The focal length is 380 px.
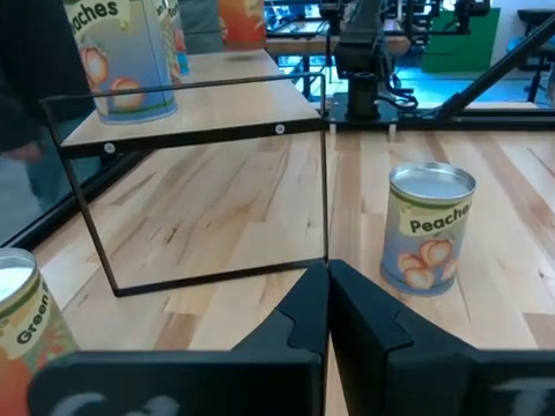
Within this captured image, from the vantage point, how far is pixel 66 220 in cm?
46.9

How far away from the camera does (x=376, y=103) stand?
67.6cm

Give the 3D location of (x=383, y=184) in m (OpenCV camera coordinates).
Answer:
(0.143, -0.032, 0.503)

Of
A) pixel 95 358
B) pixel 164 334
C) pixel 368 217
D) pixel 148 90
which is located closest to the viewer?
pixel 95 358

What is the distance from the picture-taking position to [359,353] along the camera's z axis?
7.2cm

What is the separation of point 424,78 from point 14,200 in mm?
3463

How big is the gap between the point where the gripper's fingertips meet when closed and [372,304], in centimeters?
3.4

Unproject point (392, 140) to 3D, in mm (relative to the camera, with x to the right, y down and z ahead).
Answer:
(197, -116, 637)

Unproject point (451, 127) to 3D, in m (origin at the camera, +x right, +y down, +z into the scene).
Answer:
(0.308, -0.142, 0.652)

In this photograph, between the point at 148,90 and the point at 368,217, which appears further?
the point at 368,217

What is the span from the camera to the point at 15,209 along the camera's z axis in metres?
2.168

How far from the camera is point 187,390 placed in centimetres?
3.6

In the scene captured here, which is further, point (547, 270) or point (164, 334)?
point (547, 270)

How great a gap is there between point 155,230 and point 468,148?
0.488 m

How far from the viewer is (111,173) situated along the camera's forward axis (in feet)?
1.846

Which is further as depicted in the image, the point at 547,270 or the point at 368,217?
the point at 368,217

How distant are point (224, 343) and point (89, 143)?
184 millimetres

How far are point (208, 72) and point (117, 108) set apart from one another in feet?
0.685

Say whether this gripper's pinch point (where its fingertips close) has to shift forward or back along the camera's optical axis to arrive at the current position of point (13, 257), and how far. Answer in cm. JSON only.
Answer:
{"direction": "forward", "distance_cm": 13.5}

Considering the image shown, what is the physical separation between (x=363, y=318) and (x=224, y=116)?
0.891 ft

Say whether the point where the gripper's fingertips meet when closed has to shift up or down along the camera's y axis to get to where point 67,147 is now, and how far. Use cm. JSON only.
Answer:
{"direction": "up", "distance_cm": 6.5}

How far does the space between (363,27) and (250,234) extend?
432mm

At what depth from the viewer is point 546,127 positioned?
0.628 m

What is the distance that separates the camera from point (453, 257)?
304 millimetres

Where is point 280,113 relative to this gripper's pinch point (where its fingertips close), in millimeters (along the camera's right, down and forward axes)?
(-11, -98, 202)

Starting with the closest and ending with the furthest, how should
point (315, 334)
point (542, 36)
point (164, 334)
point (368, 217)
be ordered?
point (315, 334)
point (164, 334)
point (368, 217)
point (542, 36)

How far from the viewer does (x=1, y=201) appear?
2.267 meters
